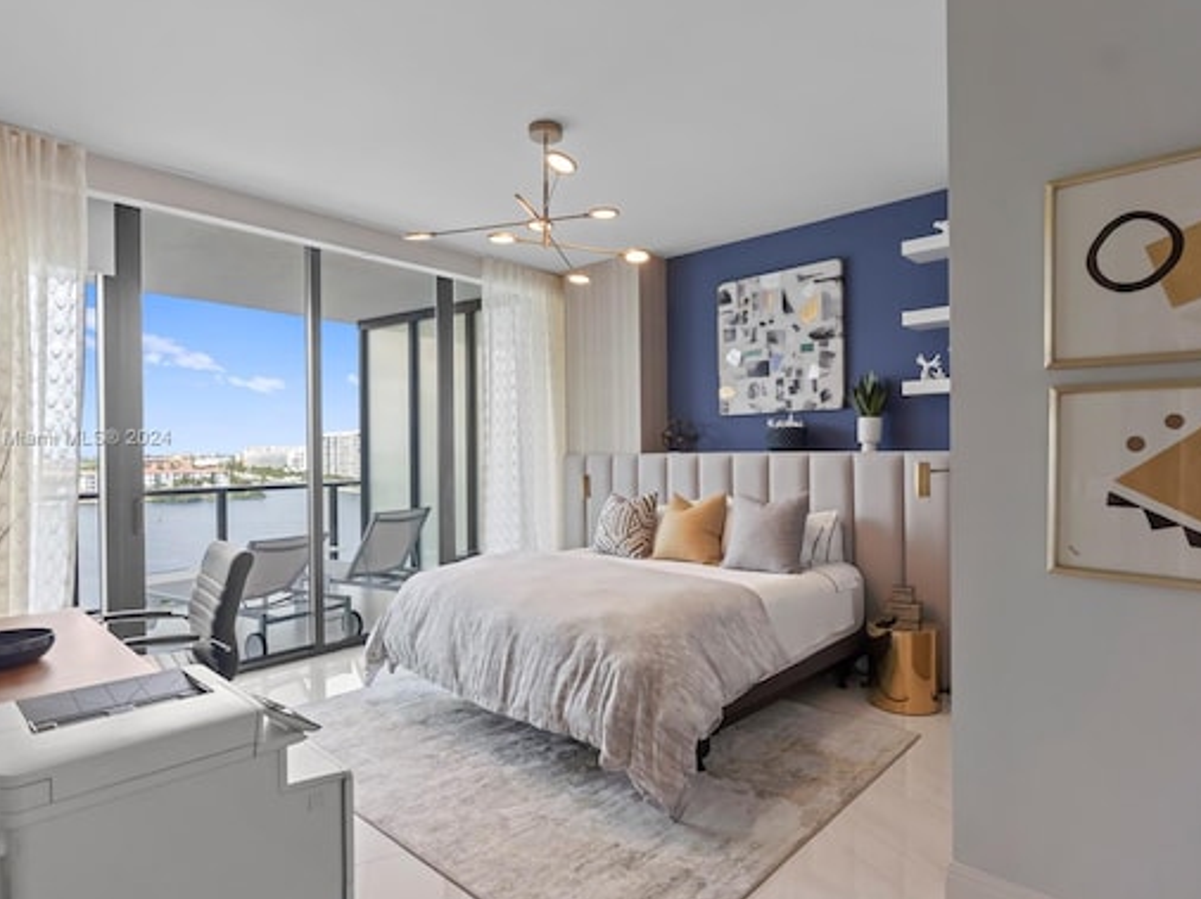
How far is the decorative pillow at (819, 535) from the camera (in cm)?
380.1
